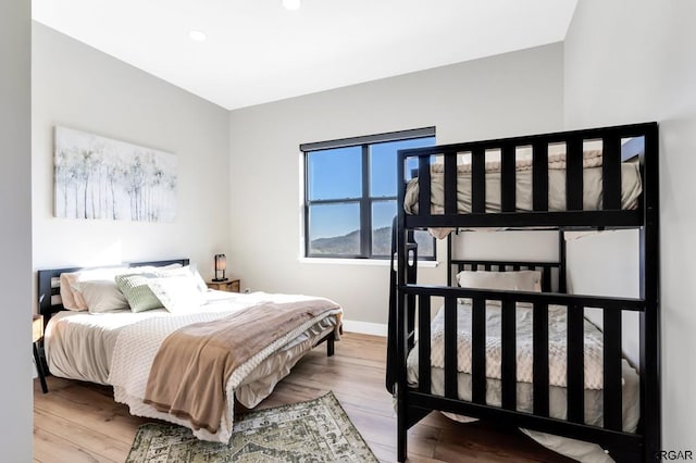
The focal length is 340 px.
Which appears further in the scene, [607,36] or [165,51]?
[165,51]

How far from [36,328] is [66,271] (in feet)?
2.07

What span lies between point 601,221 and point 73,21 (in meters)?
3.72

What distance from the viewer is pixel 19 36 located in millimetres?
918

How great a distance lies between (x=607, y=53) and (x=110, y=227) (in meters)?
3.99

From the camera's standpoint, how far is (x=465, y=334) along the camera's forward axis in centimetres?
175

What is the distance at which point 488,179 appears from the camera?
5.09 ft

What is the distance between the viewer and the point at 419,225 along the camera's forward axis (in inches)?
65.5

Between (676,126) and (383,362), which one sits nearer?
(676,126)

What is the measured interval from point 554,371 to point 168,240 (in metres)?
3.60

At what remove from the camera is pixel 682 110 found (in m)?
1.18

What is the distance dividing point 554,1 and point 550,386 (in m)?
2.61

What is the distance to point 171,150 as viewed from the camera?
12.1ft

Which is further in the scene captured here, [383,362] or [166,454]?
[383,362]

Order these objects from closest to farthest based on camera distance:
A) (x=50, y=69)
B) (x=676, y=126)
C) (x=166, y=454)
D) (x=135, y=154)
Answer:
1. (x=676, y=126)
2. (x=166, y=454)
3. (x=50, y=69)
4. (x=135, y=154)

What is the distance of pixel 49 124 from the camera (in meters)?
2.68

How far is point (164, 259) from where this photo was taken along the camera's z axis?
360 cm

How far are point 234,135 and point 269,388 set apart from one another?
3.39m

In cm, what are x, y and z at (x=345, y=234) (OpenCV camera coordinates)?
(-3, 3, 400)

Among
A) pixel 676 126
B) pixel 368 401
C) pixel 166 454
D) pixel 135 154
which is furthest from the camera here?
pixel 135 154

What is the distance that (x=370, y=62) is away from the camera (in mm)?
3287

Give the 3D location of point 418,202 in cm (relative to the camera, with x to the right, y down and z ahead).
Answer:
(35, -14, 168)

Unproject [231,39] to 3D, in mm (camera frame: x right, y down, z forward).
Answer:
(-991, -1628, 2881)
